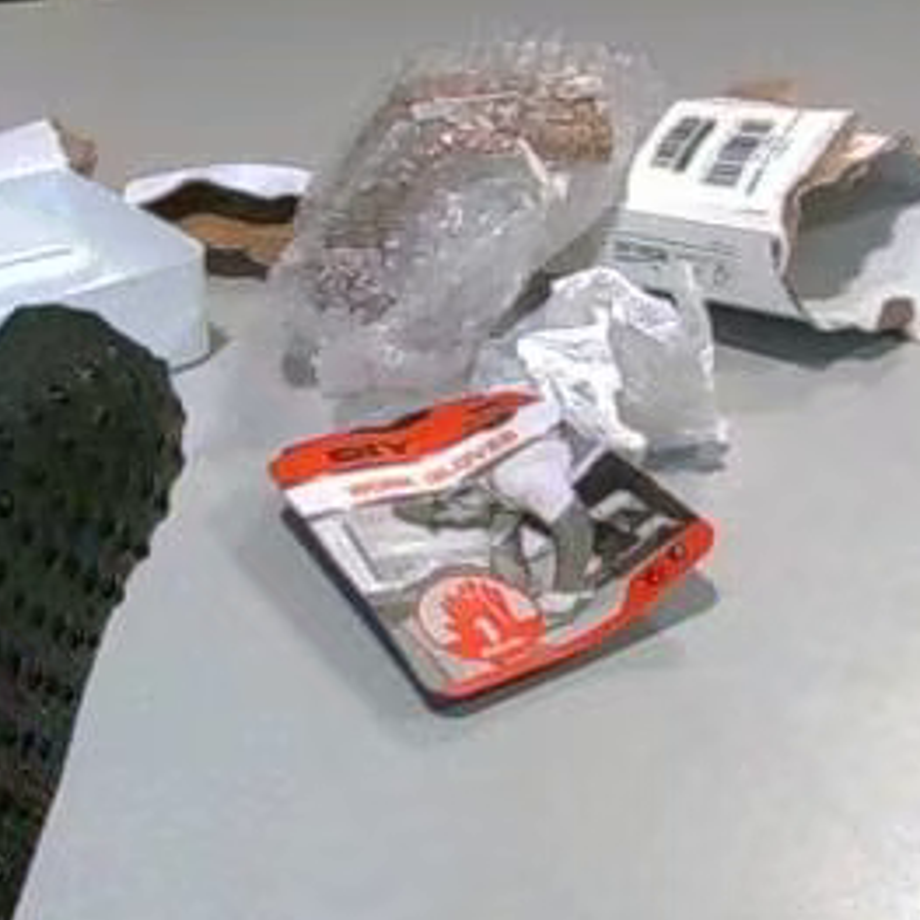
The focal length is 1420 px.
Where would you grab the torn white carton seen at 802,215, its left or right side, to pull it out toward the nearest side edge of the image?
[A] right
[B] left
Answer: [A] right
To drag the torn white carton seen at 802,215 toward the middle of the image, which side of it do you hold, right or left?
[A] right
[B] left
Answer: [B] left
